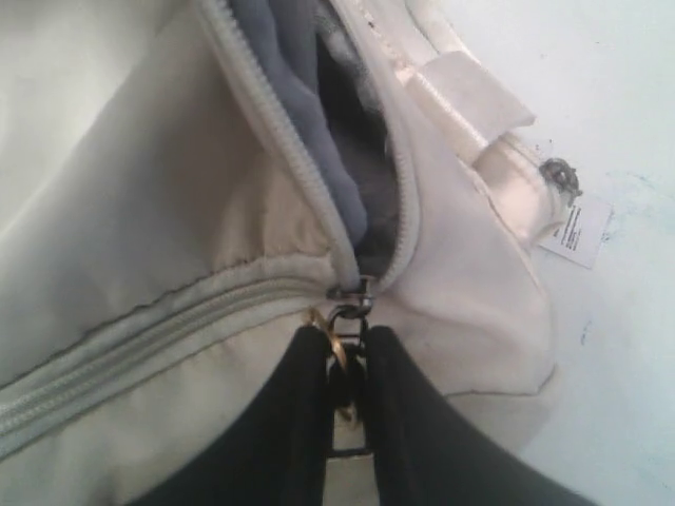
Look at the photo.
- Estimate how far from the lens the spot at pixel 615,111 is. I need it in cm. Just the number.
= 38.2
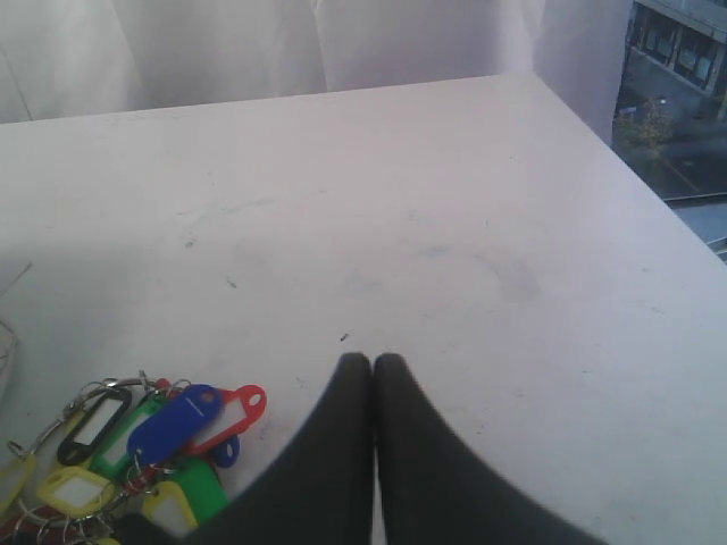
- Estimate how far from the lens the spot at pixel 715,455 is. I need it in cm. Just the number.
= 28.0
